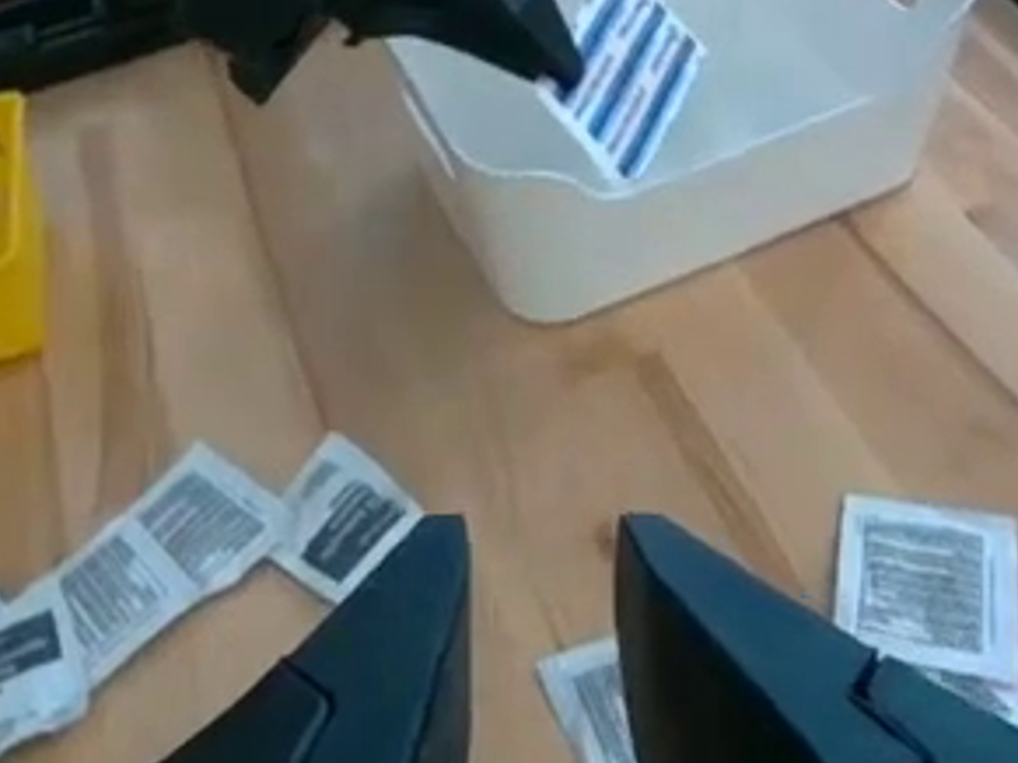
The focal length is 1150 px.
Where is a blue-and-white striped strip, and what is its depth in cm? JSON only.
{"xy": [627, 71], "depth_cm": 42.1}
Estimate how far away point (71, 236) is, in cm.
50.4
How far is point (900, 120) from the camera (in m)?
0.409
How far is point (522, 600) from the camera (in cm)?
35.6
